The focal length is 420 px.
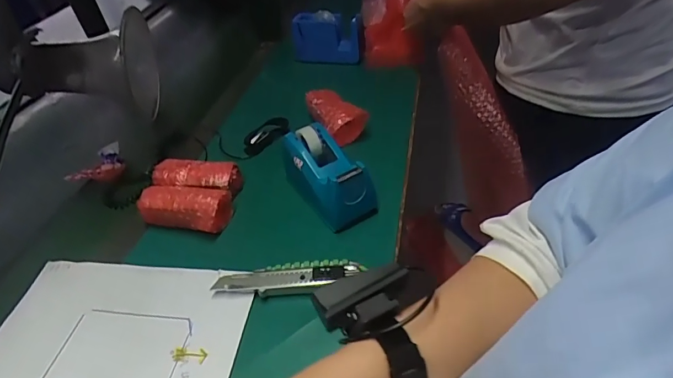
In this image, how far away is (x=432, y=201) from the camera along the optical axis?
1.498 m

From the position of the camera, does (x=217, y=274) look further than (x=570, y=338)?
Yes

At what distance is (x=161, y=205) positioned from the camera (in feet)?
1.616

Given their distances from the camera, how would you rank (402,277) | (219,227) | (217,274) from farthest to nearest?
(219,227), (217,274), (402,277)

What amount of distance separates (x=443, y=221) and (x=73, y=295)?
44.74 inches

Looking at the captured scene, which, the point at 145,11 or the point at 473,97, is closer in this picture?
the point at 473,97

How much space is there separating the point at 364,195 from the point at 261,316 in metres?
0.168

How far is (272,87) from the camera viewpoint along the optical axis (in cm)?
98.8

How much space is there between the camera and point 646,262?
0.609 feet

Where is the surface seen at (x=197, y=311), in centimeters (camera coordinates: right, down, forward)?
(-13.8, 12.1, 41.6)

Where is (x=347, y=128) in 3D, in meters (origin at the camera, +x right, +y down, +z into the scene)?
(0.015, -0.085, 0.596)

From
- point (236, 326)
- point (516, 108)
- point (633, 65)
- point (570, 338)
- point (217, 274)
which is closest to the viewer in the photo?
point (570, 338)

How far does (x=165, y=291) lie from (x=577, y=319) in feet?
1.245

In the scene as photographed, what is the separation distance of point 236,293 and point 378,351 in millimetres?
193

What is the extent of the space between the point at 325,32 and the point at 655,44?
0.510 m

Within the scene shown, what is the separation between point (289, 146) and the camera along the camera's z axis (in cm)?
50.8

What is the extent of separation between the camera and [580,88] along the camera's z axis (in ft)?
1.930

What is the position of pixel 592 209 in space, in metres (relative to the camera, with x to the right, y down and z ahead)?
(0.163, 0.013, 0.267)

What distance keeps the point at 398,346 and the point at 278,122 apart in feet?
1.430

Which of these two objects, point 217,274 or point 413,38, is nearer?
point 217,274

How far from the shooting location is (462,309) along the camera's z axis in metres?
0.325

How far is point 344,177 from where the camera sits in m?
0.449

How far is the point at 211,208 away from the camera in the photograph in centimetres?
47.6
